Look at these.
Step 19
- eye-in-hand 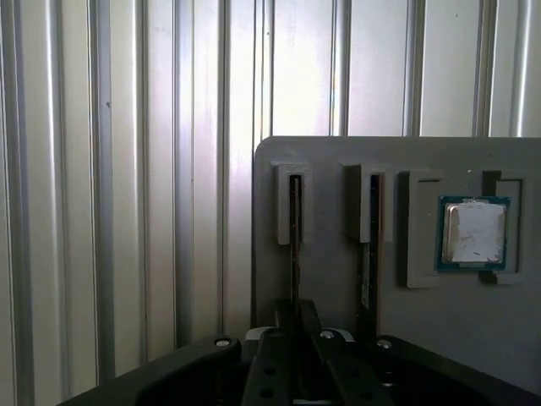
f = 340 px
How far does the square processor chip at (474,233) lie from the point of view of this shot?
160 millimetres
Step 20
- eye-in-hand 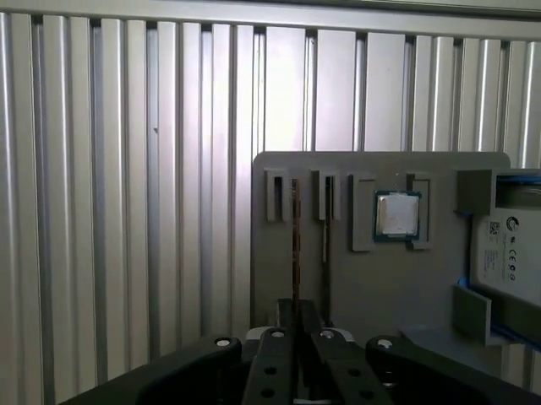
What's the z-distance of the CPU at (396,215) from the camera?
246 millimetres
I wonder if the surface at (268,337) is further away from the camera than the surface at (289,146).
no
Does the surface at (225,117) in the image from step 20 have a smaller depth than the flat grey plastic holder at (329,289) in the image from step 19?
no
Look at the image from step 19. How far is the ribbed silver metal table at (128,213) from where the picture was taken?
166 millimetres
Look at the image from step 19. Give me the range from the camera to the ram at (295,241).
158 millimetres
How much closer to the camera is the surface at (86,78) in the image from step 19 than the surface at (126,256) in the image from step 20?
92 millimetres
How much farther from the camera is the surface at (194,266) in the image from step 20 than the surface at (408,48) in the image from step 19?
85 millimetres
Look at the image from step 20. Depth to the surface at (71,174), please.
245 millimetres
